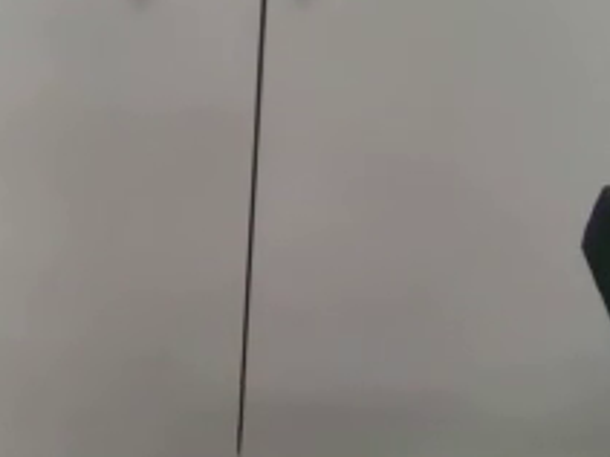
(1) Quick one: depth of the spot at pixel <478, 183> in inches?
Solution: 22.9 inches
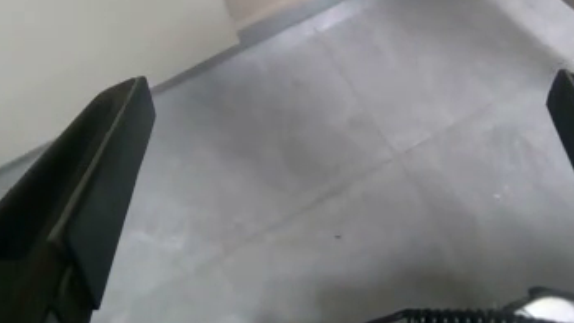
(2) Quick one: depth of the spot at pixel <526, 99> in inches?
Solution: 30.4 inches
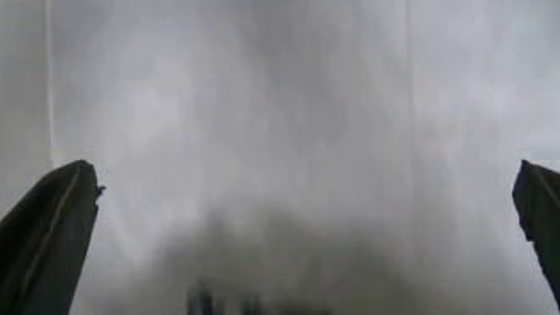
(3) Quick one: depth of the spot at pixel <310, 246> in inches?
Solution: 28.5 inches
